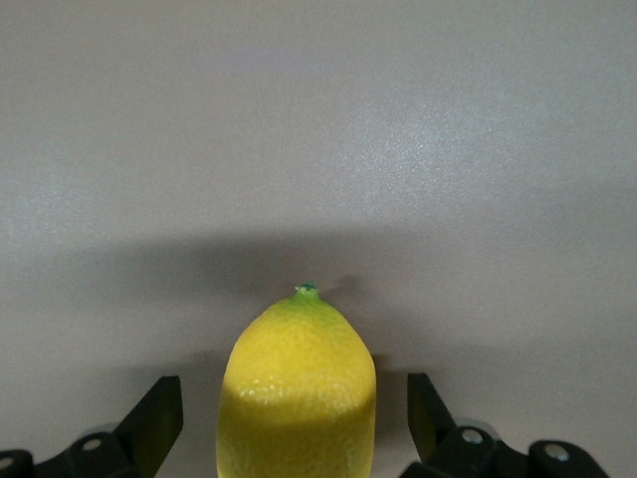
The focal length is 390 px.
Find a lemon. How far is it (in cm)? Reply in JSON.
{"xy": [297, 405], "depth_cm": 12.1}
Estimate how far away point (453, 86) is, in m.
0.155
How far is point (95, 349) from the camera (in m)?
0.175
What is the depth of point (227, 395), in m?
0.133
